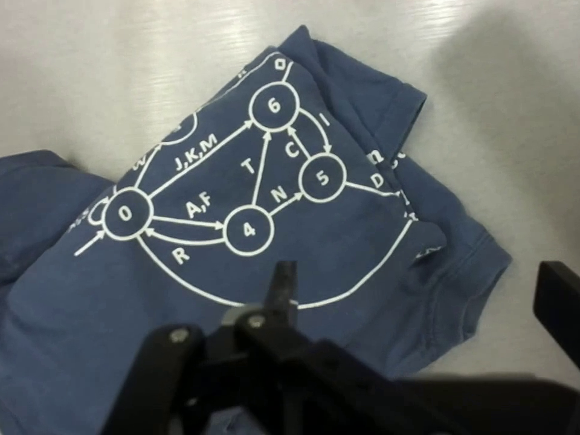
(1) I'm trying to figure out if point (234, 200) or point (3, 151) is closer to the camera. Which?
Solution: Point (234, 200).
(2) Tell me the distance from the camera to point (386, 164). No need to be exact. Spell it out.
Solution: Twenty-six centimetres.
(3) distance camera point (62, 191)
No need to be exact. Spell it out.
Solution: Twenty-seven centimetres.
(4) Give me the range from the camera to the t-shirt at (200, 187). No need to be exact. Spell it out.
Solution: Twenty-four centimetres.
(5) Which is nearer in depth, point (219, 90) or point (118, 267)?
Solution: Point (118, 267).
(6) Work out how far point (444, 194) is from the camera's viewpoint. No need to be exact. Spell it out.
Solution: Twenty-six centimetres.
(7) Find the real distance, not the image one, between the t-shirt at (200, 187) and point (444, 194). No need to be exact. Spell it out.
Solution: Fourteen centimetres.
